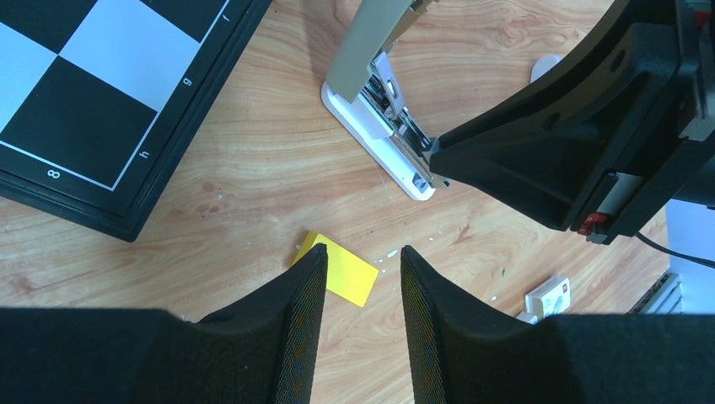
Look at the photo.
Along the direction of approach, how far does the yellow block at (x=347, y=276) lie ahead of the tips? Don't use digits. -> Two centimetres
side-to-side offset of the yellow block at (x=347, y=276) from fingertips
Don't use digits. -> Left one centimetre
